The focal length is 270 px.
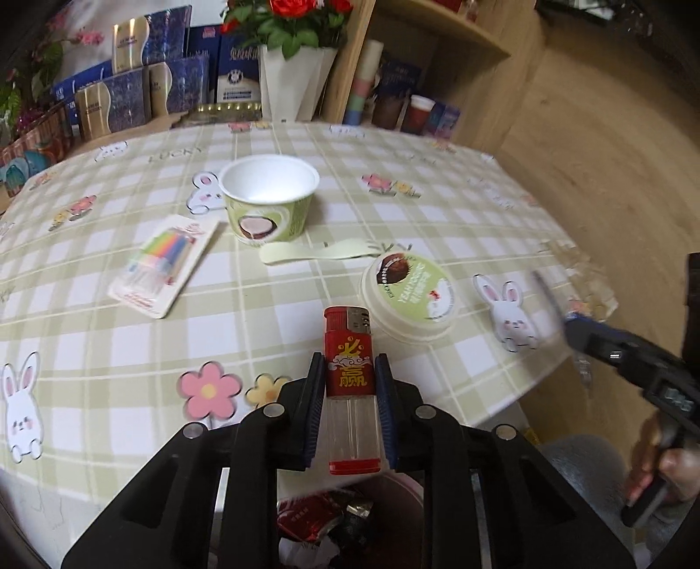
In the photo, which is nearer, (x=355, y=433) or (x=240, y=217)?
(x=355, y=433)

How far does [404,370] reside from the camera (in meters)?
0.18

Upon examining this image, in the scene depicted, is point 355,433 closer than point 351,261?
Yes

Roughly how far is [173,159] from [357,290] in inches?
13.05

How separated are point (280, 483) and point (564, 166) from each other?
2.778 ft

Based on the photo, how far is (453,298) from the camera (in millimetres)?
215

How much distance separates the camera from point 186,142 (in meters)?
0.33

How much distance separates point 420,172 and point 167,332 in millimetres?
424

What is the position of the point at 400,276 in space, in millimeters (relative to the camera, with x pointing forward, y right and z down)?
(214, 42, -12)

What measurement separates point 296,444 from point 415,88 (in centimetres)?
101.5

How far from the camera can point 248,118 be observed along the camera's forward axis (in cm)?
50.2

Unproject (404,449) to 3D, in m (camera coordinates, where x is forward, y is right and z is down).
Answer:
(0.067, 0.016, 0.046)

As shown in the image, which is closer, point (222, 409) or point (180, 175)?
point (222, 409)

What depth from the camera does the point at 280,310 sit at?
19.1 cm

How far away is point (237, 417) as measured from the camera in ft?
0.45

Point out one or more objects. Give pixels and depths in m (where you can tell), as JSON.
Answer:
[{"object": "trash bin", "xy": [350, 525]}, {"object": "pale paper spoon", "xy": [315, 253], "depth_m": 0.232}, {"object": "empty green yogurt cup", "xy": [269, 197]}]

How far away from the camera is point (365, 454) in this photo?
0.10 m

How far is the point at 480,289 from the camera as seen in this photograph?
259 millimetres
